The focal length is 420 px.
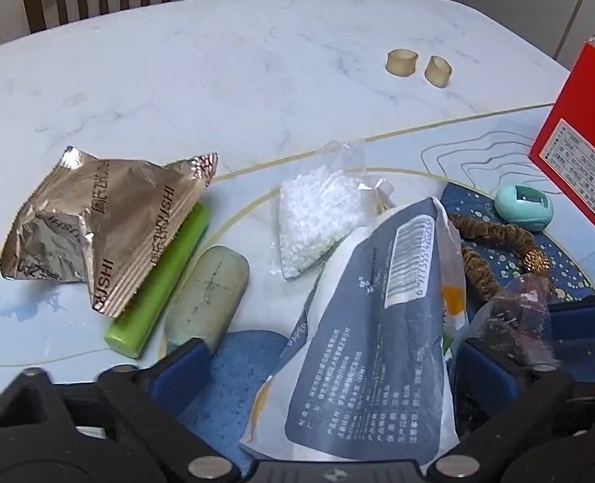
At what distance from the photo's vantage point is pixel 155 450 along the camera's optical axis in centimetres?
6.5

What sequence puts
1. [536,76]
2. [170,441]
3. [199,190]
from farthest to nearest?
1. [536,76]
2. [199,190]
3. [170,441]

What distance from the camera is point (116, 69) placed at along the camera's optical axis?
0.31 meters

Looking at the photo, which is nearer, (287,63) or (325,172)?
(325,172)

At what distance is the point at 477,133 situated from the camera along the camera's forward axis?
0.30m

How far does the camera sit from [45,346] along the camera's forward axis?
6.46 inches

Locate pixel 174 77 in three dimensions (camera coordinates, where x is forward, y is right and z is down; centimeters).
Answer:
(30.7, -9.9, -12.9)

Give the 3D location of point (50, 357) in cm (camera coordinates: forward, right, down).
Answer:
(16.1, -11.2, 5.1)

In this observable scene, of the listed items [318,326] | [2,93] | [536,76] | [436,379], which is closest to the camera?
[436,379]

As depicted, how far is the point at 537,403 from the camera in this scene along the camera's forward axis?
2.87 inches

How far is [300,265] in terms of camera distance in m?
0.20

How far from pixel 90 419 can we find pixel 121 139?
215 mm

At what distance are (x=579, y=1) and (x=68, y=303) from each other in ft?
7.31

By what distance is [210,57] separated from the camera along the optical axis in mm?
330

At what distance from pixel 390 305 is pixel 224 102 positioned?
217mm

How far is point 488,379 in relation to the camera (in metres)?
0.10

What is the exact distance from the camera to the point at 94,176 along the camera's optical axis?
0.569 ft

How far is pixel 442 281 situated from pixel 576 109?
20.5 cm

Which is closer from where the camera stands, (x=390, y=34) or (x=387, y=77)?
(x=387, y=77)

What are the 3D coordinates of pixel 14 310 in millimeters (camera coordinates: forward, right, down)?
(172, -140, 33)

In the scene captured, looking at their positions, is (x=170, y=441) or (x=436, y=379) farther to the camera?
(x=436, y=379)

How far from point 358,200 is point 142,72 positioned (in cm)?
22.2
